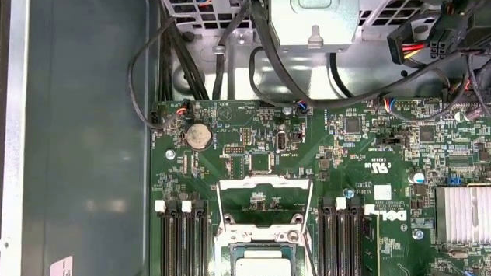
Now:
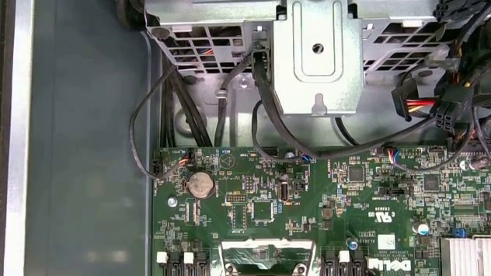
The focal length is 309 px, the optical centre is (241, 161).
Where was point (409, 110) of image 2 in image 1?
[405, 56]
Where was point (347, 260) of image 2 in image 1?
[344, 207]
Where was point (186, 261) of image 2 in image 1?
[183, 210]
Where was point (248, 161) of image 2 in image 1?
[246, 113]
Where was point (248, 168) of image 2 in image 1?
[245, 120]
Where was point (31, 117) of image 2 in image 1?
[31, 9]
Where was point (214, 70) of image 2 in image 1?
[211, 24]
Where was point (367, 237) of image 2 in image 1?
[364, 188]
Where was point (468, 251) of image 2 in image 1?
[462, 200]
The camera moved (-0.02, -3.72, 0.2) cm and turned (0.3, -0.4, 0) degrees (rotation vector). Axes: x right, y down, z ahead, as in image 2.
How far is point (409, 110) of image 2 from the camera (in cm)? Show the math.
Match in image 1: (405, 56)
Lens distortion: small
With the camera's turn undone = (405, 56) rotated by (-0.3, 0.4, 0) degrees = (407, 57)
Disparity in y = 57 - 110 = -53 px
Pixels from centre = 57 - 161 = -104 px
Depth = (focal length × move down - pixels from centre × move ahead) / disparity = (309 × (-3.72) - (-104) × 0.2) / (-53) = (-1149.48 - (-20.8)) / (-53) = -1128.68 / (-53) = 21.3 cm
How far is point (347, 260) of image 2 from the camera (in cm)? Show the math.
Match in image 1: (344, 207)
Lens distortion: small
With the camera's turn undone = (344, 207) rotated by (-0.3, 0.4, 0) degrees = (346, 209)
Disparity in y = 209 - 260 = -51 px
Pixels from centre = 209 - 161 = 48 px
Depth = (focal length × move down - pixels from centre × move ahead) / disparity = (309 × (-3.72) - 48 × 0.2) / (-51) = (-1149.48 - 9.6) / (-51) = -1159.08 / (-51) = 22.7 cm
